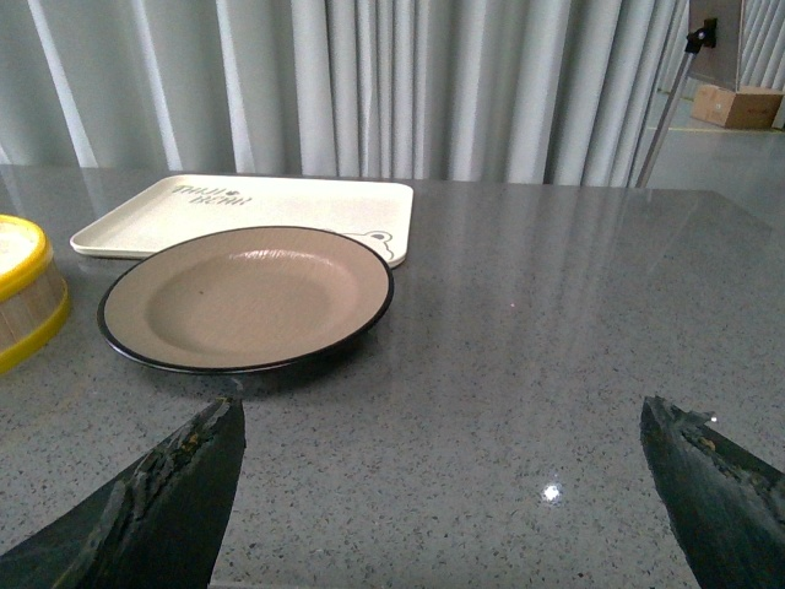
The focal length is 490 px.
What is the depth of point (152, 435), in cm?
31.3
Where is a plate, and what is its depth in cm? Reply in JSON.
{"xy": [252, 300], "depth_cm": 41.9}
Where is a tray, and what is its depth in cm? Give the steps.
Location: (184, 207)
Edge pixels: (107, 214), (408, 224)
Apparent size = sqrt((408 - 107)**2 + (224 - 214)**2) = 301 px
Actual size ~ 37.6 cm
Depth = focal length * actual size / apparent size = 490 * 37.6 / 301 = 61.2 cm
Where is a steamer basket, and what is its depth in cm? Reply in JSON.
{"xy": [33, 291], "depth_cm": 37.7}
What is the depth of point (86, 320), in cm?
42.6
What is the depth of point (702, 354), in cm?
40.1
